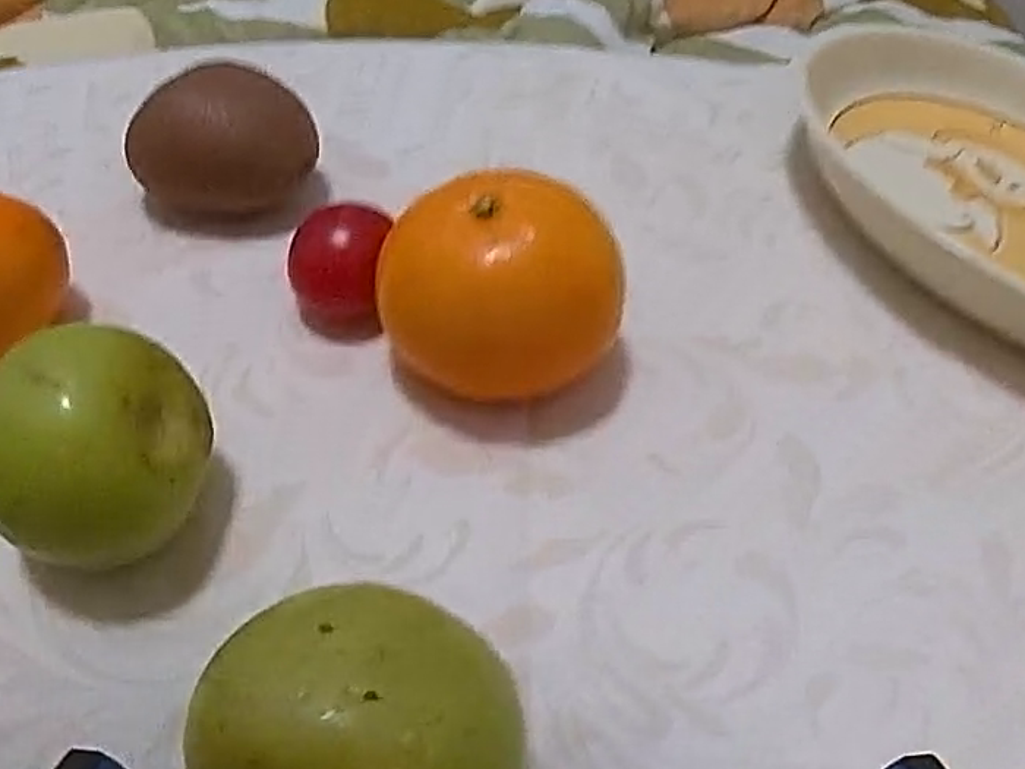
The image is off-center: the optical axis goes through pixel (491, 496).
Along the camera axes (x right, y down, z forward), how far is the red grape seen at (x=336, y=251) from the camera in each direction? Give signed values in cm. (-4.1, -6.7, 22.1)
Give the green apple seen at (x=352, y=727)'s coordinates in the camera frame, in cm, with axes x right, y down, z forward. (-2.0, 2.9, 12.0)
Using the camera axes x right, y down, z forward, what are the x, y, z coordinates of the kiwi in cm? (-8.0, -10.8, 23.9)
